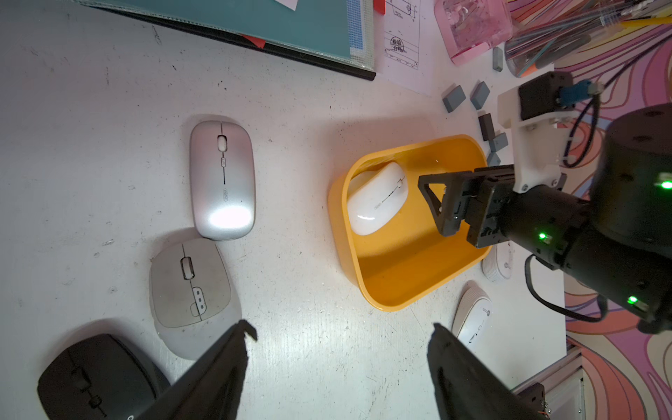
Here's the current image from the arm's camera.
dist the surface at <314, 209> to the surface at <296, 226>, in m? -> Straight line: 0.030 m.
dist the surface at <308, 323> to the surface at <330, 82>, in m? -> Straight line: 0.282 m.
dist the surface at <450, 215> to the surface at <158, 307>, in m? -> Straight line: 0.285 m.
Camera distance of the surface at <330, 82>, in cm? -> 30.2 cm.
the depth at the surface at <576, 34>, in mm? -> 417 mm from the camera.
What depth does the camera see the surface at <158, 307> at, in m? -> Roughly 0.192 m.
